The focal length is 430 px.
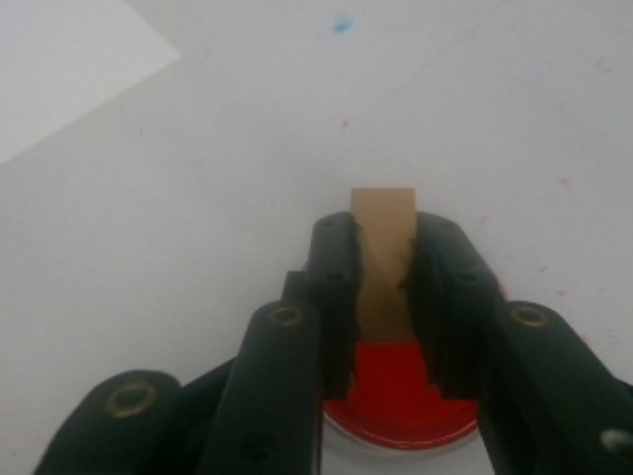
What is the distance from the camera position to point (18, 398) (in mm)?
143

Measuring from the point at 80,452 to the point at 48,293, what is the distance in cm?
12.2

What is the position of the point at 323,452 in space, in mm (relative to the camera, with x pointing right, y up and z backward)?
(3, -70, -140)

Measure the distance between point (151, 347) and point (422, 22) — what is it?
19.7 cm

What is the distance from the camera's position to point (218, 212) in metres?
0.172

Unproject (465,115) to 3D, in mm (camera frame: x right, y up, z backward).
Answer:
(70, 57, -197)

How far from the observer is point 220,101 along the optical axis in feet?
0.629

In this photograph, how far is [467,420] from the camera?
131 millimetres

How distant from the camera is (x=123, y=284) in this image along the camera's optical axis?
15.9cm

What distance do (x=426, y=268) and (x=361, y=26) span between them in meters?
0.169

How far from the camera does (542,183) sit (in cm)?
18.5

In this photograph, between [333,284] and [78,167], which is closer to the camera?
[333,284]

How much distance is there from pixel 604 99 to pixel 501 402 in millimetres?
206

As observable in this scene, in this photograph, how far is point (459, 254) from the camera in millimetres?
85

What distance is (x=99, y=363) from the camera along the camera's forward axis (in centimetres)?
14.8

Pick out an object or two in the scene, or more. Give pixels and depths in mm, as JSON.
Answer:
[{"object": "small wooden stamp", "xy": [384, 254], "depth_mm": 102}]

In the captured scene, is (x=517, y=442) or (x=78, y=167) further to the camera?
(x=78, y=167)

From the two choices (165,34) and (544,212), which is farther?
(165,34)
